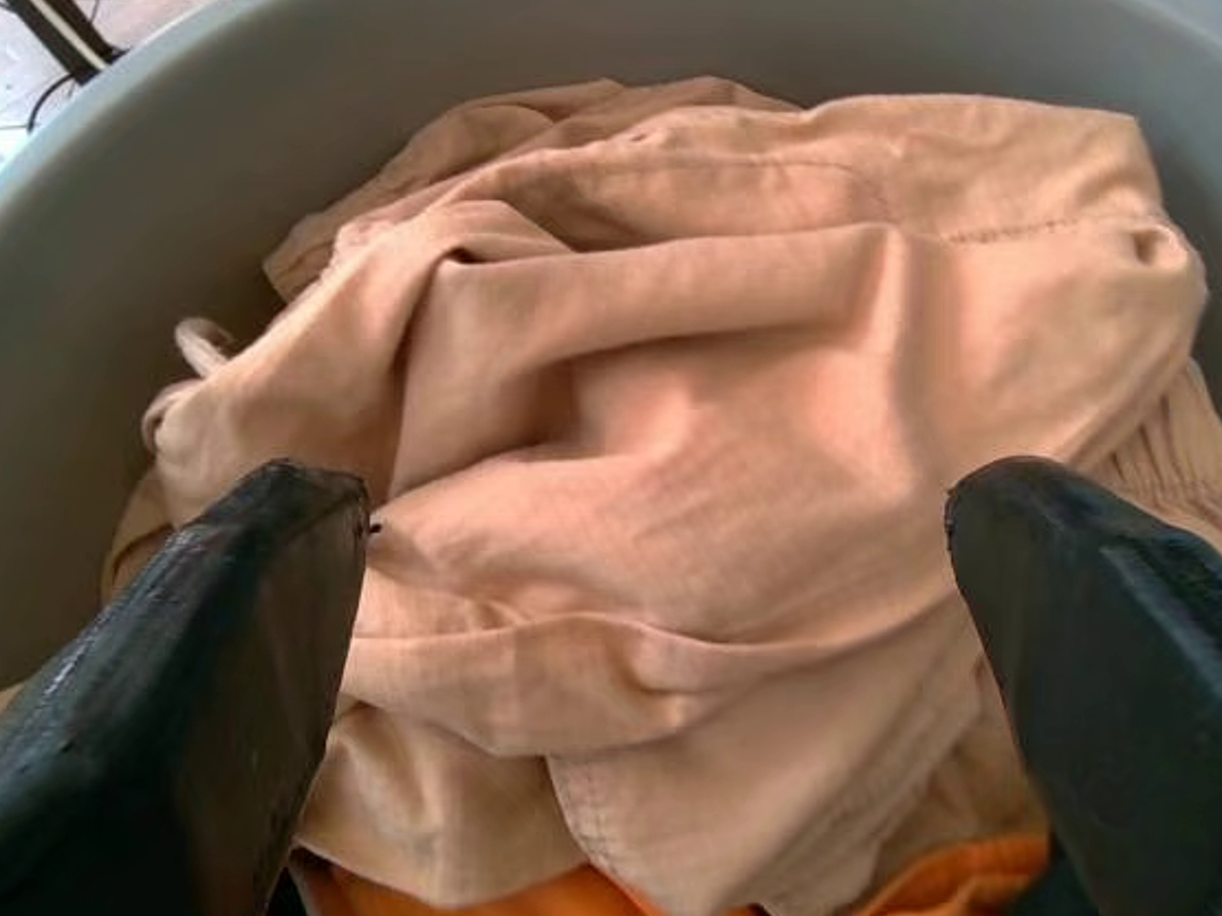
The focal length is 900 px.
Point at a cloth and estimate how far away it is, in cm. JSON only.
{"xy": [661, 357], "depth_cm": 15.2}
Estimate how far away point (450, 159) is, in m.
0.226
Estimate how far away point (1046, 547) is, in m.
0.081
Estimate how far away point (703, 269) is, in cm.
15.0
